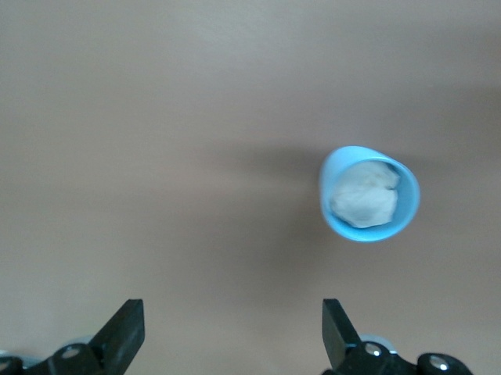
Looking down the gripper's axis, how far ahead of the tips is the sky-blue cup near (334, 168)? Roughly 130 millimeters.
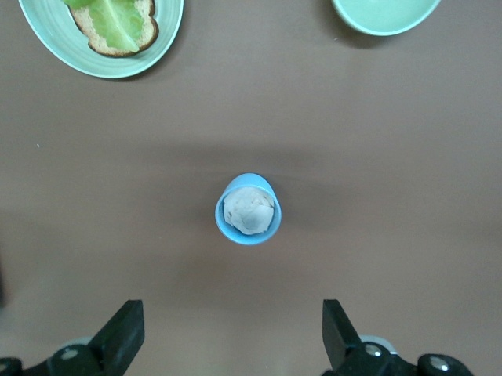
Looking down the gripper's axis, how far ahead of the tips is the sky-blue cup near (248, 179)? Roughly 242 millimeters.
